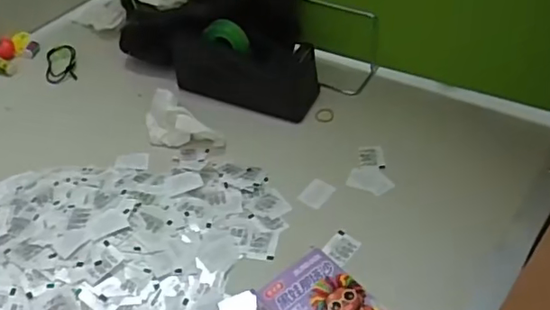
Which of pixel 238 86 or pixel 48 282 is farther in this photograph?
pixel 238 86

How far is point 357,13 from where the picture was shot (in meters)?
0.601

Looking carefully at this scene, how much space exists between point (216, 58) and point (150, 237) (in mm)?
212

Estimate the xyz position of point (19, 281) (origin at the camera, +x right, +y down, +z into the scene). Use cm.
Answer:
(-19.4, 9.6, 43.0)

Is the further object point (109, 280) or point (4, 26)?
point (4, 26)

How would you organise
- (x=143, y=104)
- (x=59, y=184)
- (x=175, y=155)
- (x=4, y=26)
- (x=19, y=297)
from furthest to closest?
(x=4, y=26) > (x=143, y=104) > (x=175, y=155) > (x=59, y=184) > (x=19, y=297)

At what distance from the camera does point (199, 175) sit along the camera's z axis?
521 mm

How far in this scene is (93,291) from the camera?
426 millimetres

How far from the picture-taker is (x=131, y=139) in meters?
0.585

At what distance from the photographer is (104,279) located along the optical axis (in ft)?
1.415

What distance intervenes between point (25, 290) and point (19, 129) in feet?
0.777

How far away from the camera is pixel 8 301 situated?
421 millimetres

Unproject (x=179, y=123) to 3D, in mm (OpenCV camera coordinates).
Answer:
(-92, -30, 546)

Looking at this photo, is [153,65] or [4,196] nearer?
[4,196]

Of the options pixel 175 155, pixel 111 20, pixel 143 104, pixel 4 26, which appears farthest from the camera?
pixel 4 26

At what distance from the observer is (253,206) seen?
0.512 m

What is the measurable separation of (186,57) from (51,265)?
0.879 ft

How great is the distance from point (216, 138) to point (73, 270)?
0.200 m

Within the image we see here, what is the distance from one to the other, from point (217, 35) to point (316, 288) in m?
0.281

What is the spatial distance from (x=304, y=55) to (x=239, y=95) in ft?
0.268

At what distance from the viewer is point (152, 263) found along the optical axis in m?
0.450

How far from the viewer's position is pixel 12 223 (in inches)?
18.77

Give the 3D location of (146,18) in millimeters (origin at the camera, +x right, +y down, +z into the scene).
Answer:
(-141, -150, 621)
